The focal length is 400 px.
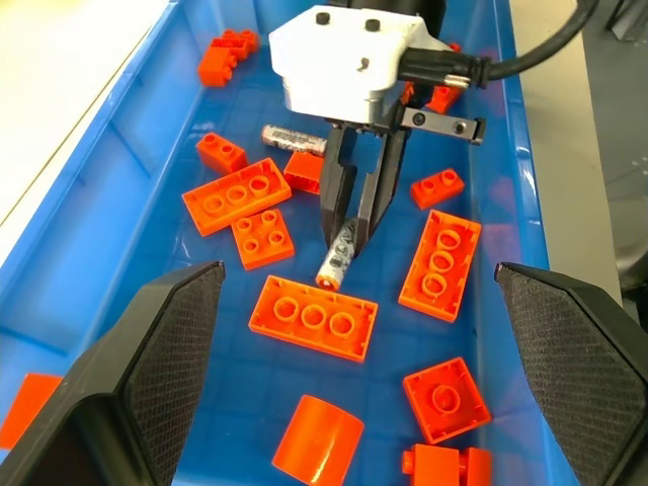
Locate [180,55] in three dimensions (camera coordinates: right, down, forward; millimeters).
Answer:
(-103, -137, 284)

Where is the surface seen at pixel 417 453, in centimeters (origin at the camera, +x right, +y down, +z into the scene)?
(3.9, 8.7, 16.6)

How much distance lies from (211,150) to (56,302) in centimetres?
12.3

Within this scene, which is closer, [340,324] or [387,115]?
[387,115]

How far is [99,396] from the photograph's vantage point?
0.055m

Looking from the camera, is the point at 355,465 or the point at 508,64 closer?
the point at 508,64

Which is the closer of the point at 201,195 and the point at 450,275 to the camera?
the point at 450,275

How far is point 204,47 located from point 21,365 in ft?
0.845

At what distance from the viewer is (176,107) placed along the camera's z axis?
282 mm

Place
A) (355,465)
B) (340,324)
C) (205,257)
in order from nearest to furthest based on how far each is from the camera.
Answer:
(355,465)
(340,324)
(205,257)

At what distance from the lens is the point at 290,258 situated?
0.762 feet

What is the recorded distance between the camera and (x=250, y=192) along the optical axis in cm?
24.7

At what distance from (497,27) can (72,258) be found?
0.272 meters

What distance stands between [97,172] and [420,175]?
18.8 centimetres

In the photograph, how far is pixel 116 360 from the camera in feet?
0.195

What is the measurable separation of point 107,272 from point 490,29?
0.277 meters

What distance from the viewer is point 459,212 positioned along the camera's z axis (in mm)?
240

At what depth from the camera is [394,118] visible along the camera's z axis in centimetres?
17.0

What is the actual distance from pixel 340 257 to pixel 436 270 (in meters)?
0.051

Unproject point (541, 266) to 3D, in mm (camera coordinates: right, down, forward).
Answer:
(85, 9, 156)

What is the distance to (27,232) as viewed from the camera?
0.582ft

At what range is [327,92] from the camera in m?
0.145

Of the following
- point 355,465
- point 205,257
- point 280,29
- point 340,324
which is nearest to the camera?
point 280,29
